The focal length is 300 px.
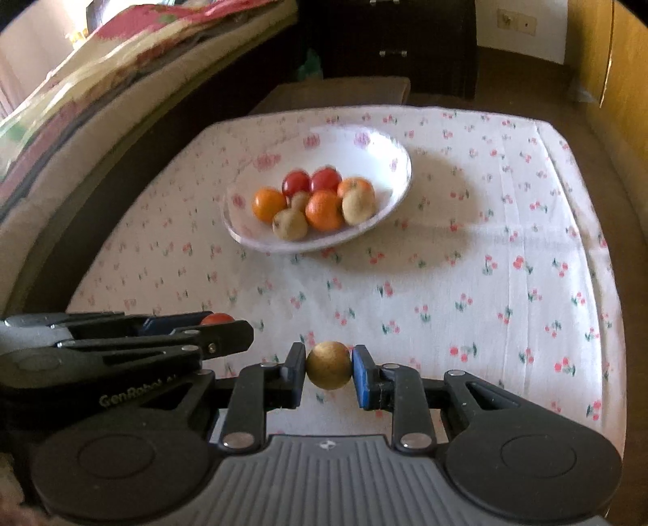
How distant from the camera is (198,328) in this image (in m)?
0.144

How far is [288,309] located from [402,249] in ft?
0.347

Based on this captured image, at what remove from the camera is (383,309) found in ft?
0.730

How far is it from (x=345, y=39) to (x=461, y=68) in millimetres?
401

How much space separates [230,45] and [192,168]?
1.279ft

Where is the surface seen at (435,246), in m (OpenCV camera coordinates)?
(0.091, -0.029, 0.241)

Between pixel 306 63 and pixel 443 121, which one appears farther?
pixel 306 63

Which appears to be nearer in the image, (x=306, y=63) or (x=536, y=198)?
(x=536, y=198)

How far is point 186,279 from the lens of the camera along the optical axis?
28.3 centimetres

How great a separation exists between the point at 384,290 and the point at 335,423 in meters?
0.106

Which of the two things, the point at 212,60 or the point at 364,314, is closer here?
the point at 364,314

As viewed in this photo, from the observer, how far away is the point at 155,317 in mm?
168

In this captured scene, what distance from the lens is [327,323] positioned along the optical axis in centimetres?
22.8

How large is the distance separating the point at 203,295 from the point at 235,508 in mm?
253

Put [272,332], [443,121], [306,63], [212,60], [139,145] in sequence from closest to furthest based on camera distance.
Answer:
[272,332] → [443,121] → [139,145] → [212,60] → [306,63]

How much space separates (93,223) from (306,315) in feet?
1.237

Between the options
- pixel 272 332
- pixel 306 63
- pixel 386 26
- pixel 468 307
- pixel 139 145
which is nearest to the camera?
pixel 468 307

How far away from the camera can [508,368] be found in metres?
0.174

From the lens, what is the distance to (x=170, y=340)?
0.390 ft

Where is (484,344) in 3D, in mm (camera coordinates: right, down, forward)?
(112, 45, 189)

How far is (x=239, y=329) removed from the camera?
0.551 ft

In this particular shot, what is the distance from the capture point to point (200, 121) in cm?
51.7

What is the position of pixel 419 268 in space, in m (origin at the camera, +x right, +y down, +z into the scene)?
(0.075, -0.010, 0.234)
